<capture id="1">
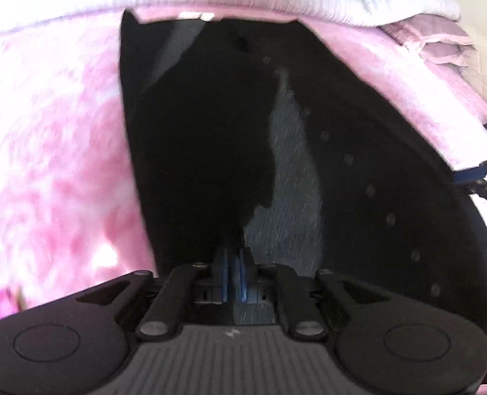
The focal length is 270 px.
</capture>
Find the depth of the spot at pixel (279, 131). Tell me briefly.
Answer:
I'd estimate 0.205 m.
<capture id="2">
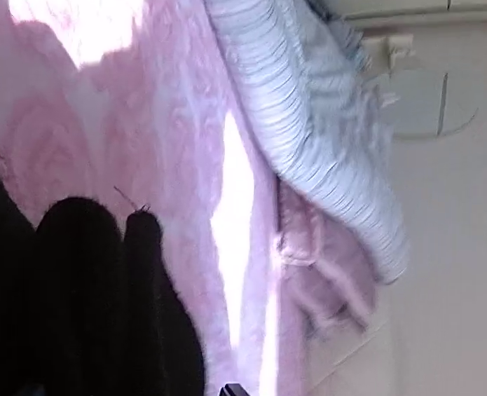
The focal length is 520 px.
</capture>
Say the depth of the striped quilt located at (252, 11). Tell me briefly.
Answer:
It's roughly 0.701 m from the lens.
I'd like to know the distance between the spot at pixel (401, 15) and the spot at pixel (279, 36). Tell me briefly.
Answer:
Straight line: 1.886 m.
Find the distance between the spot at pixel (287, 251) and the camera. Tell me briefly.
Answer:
Estimated at 1.075 m.
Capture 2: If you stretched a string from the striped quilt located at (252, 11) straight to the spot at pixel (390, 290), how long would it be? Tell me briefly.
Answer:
That's roughly 1.039 m.
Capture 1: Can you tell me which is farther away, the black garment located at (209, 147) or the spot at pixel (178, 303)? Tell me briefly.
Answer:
The black garment located at (209, 147) is the farther one.
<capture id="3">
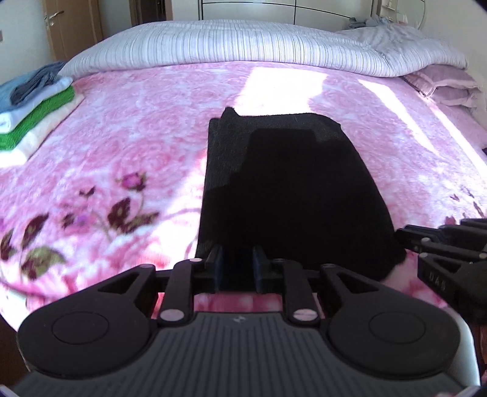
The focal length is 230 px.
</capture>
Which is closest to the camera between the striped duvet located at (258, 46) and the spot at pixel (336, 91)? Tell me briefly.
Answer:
The spot at pixel (336, 91) sits closer.
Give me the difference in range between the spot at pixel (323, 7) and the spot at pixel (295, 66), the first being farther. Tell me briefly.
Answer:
0.822 m behind.
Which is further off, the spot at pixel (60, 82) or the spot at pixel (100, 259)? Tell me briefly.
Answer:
The spot at pixel (60, 82) is deeper.
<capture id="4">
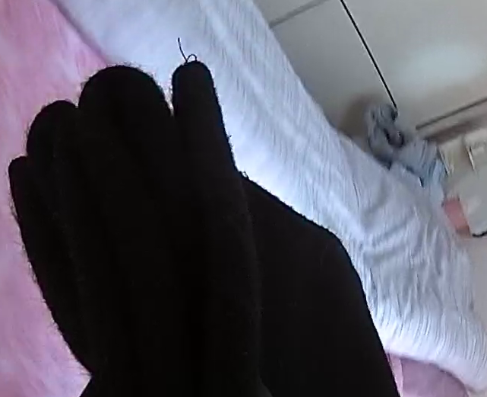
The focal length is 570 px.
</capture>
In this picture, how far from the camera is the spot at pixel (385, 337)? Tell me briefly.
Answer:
It's about 1.285 m away.
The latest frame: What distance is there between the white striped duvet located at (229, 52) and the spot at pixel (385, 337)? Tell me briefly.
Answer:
Just about 0.767 m.
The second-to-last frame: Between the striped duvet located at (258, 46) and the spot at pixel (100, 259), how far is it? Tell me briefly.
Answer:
Just about 0.772 m.
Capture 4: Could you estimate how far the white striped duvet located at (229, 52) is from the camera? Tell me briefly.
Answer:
0.901 m.
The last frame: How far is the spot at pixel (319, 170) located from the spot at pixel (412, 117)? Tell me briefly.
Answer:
Estimated: 1.666 m.
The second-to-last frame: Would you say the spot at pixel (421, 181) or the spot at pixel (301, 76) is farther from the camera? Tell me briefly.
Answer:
The spot at pixel (301, 76) is farther.
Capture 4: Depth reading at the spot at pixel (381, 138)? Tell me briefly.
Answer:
2.317 m, roughly.
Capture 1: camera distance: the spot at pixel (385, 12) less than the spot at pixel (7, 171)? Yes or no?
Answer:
No
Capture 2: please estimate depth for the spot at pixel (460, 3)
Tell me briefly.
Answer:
2.309 m or so.
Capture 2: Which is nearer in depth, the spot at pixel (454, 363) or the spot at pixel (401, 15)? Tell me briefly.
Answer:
The spot at pixel (454, 363) is closest.
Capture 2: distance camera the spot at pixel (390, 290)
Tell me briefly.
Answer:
1.495 m or so.
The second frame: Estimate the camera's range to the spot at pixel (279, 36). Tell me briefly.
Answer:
I'd estimate 0.759 m.
